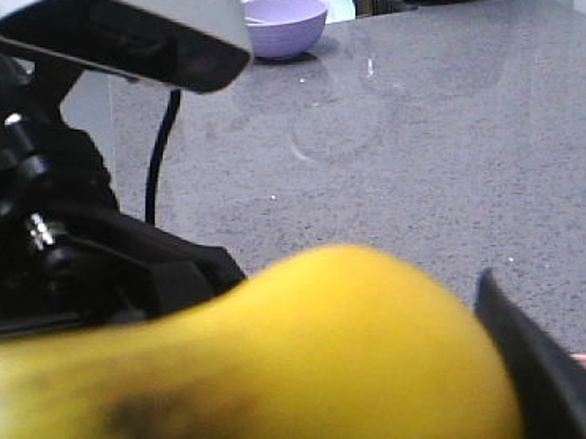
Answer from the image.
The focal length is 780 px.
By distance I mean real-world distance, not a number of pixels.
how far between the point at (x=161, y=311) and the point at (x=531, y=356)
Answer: 12.0 cm.
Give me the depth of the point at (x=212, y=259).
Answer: 23.0 cm.
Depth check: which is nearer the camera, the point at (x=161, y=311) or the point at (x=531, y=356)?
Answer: The point at (x=531, y=356).
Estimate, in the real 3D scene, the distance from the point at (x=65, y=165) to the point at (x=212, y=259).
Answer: 6.6 cm.
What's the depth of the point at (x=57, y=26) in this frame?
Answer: 16.0 cm.
